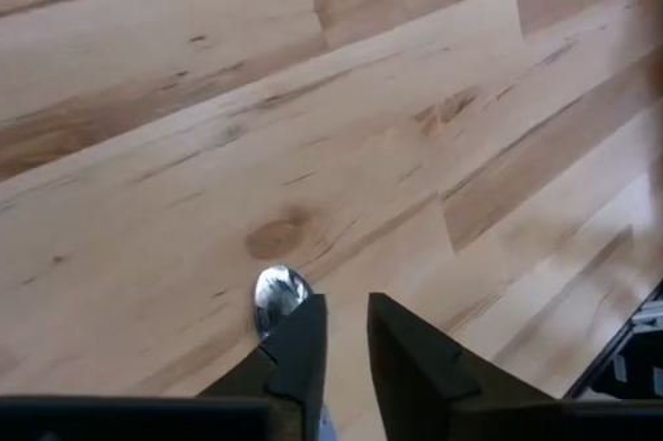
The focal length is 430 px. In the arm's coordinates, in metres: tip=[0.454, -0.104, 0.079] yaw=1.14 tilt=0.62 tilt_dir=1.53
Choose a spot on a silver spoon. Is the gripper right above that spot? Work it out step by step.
Silver spoon: pixel (281, 288)
Going straight down, the gripper lands at: (230, 265)
Offset right in the image ≈ 0.023 m
Offset up in the image ≈ -0.012 m
Image right, in the arm's axes = (cos(yaw), sin(yaw)) = (cos(1.14), sin(1.14)) = (0.418, 0.909)
Image up, in the arm's axes = (-sin(yaw), cos(yaw)) = (-0.909, 0.418)
Move = offset right × image right + offset up × image up = 0.023 × (0.418, 0.909) + (-0.012) × (-0.909, 0.418) = (0.021, 0.016) m
Goal = tip + move = (0.454, -0.104) + (0.021, 0.016) = (0.475, -0.088) m
Length of the move = √(0.021² + 0.016²) = 0.026 m
Lined up (within 0.02 m)? 0.026 ≥ 0.02, so no
